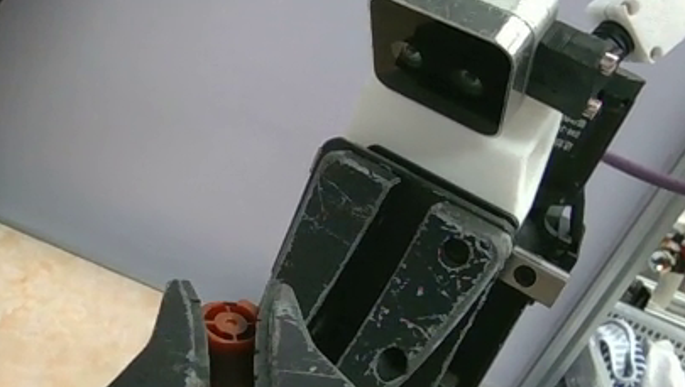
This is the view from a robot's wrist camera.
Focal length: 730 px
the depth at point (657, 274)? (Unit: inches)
approx. 54.0 in

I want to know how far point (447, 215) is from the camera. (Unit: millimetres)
approx. 195 mm

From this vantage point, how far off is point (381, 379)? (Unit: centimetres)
approx. 19.2 cm

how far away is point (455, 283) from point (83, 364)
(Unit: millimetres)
approx. 575 mm

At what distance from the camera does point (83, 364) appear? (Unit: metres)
approx. 0.675 m

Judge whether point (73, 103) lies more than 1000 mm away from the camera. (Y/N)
N

